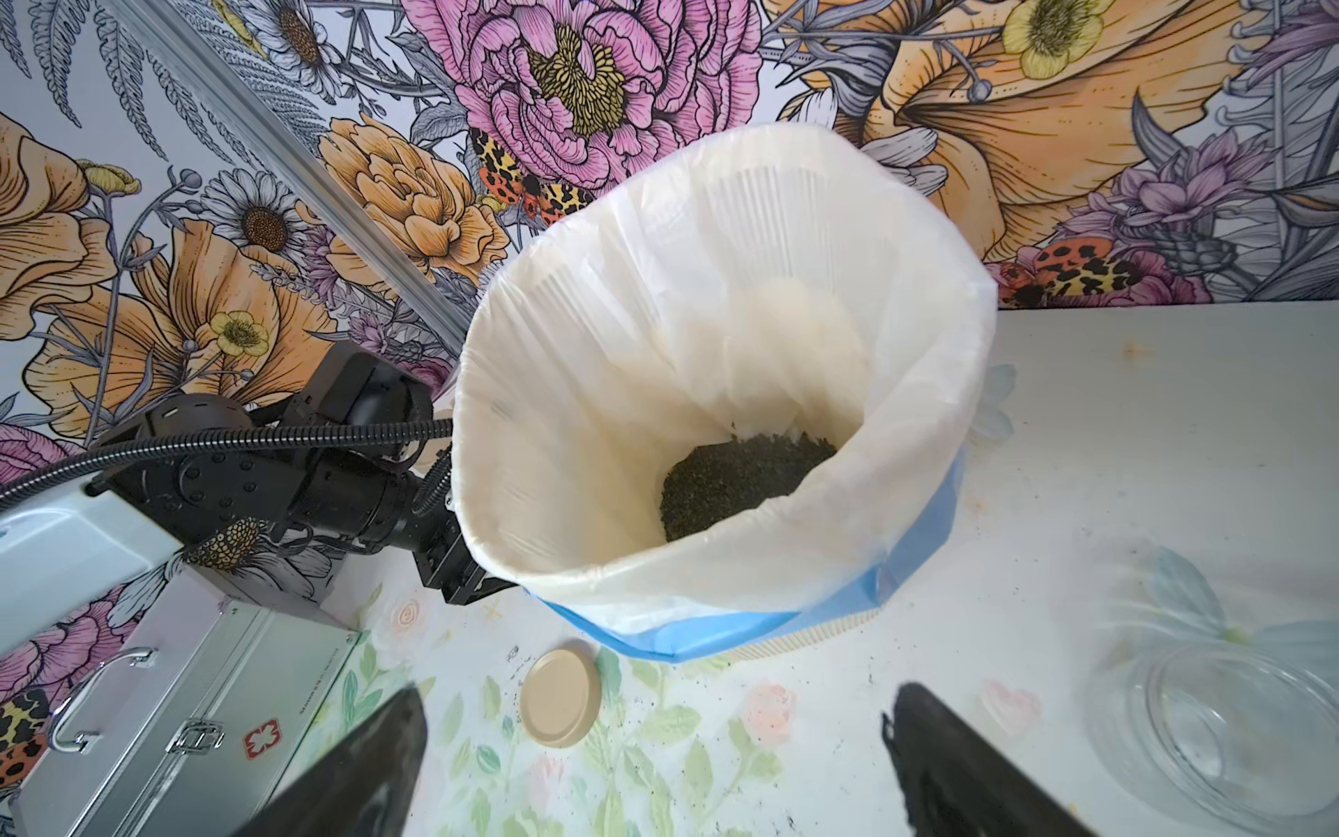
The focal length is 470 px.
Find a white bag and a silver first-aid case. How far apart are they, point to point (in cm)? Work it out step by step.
White bag: at (760, 291), depth ≈ 35.7 cm
Silver first-aid case: at (174, 739), depth ≈ 46.0 cm
Offset in the image plane ≈ 67.1 cm
Depth offset = 46.0 - 35.7 = 10.3 cm
Distance = √(offset in the image plane² + depth offset²) = √(67.1² + 10.3²) = 67.9 cm
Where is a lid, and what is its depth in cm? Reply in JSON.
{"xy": [560, 690], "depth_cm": 46.4}
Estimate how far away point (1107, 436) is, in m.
0.401
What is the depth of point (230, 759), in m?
0.499
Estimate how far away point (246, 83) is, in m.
0.580
